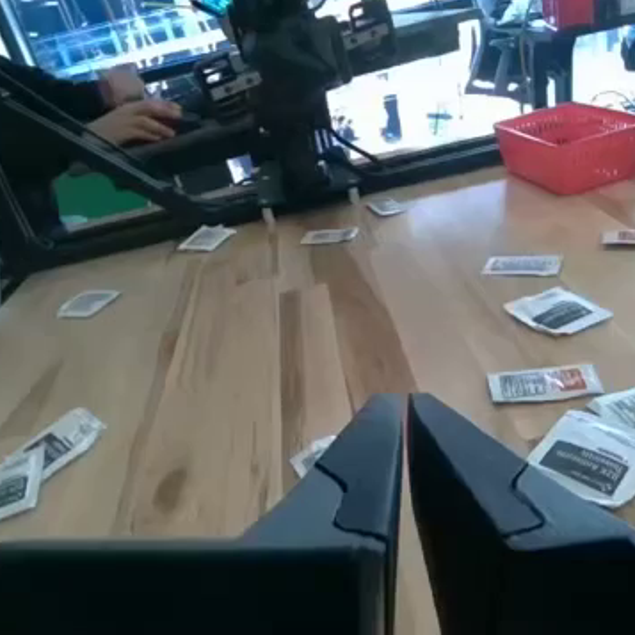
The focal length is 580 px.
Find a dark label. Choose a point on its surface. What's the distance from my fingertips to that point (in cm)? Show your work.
Where the fingertips would meet: at (411, 414), depth ≈ 10.9 cm
Dark label: at (594, 468), depth ≈ 27.7 cm
Forward = object depth - fingertip depth = 27.7 - 10.9 = 16.8 cm
Right of the fingertips ≈ 10.5 cm
Down from the fingertips ≈ 5.5 cm
Straight-line distance = sqrt(forward^2 + right^2 + down^2) = sqrt(16.8^2 + 10.5^2 + 5.5^2) = 20.6 cm
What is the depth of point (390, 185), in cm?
71.6
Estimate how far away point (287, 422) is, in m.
0.36
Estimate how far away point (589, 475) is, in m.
0.28
